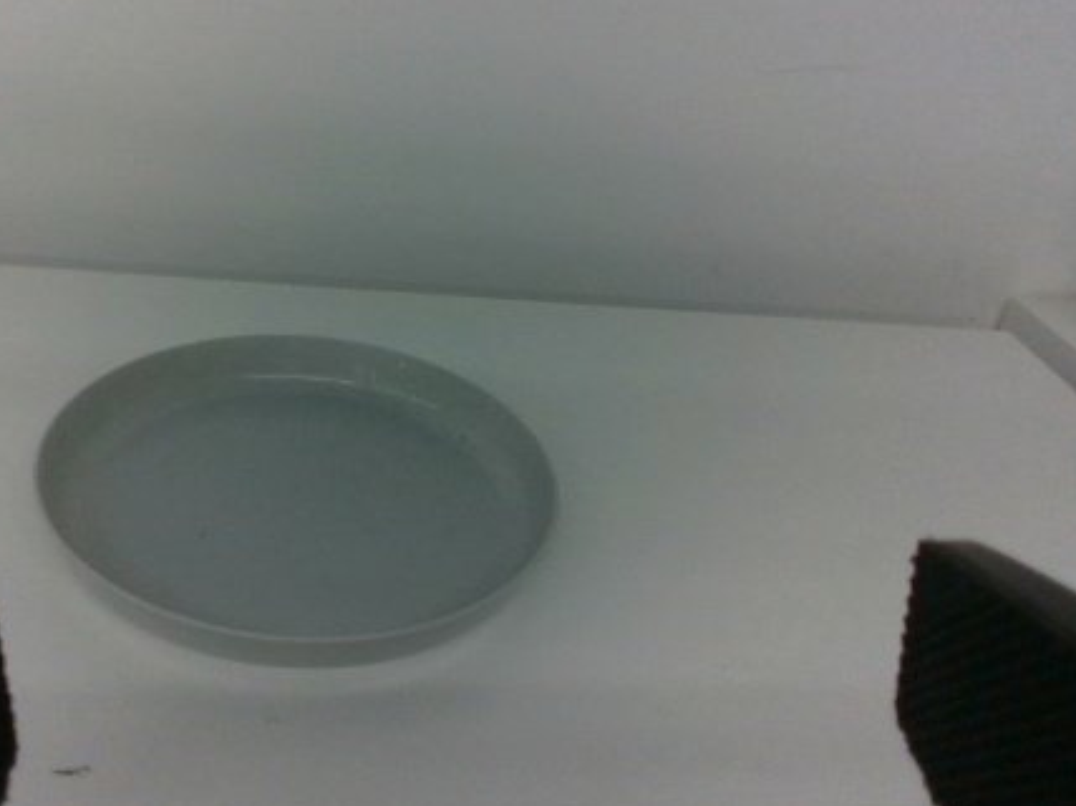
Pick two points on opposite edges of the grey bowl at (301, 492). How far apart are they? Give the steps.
True span ≈ 18.7 cm
Edge pixels: (44, 499), (555, 499)
Apparent span = 555 - 44 = 511 px
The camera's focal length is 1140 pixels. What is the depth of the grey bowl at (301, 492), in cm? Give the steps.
Depth = focal length · true span / apparent span = 1140 · 18.7 / 511 = 41.7 cm
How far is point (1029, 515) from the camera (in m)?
0.483
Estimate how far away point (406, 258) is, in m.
0.645
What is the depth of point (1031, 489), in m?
0.503
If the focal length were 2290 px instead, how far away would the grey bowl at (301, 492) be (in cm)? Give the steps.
Depth = focal length · true span / apparent span = 2290 · 18.7 / 511 = 83.8 cm
